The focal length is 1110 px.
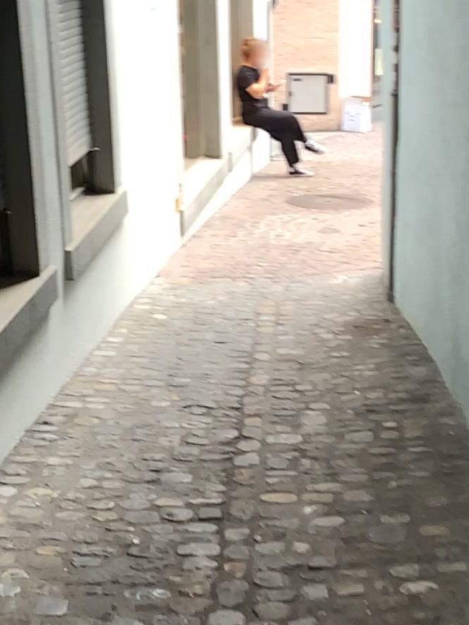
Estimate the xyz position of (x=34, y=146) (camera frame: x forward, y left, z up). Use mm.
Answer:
(4251, 766, 638)

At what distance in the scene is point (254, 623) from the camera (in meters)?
2.91

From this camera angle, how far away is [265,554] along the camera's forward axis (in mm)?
3261

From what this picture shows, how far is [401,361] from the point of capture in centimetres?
498

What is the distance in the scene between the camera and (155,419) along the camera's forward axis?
14.3 feet

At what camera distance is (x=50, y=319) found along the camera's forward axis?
14.6 feet

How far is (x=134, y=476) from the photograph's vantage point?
3.81 metres

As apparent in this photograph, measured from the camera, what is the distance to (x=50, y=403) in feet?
14.7

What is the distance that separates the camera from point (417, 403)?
4450mm

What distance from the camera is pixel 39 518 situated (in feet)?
11.5

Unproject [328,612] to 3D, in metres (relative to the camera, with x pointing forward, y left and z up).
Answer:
(2.94, -0.24, -0.78)
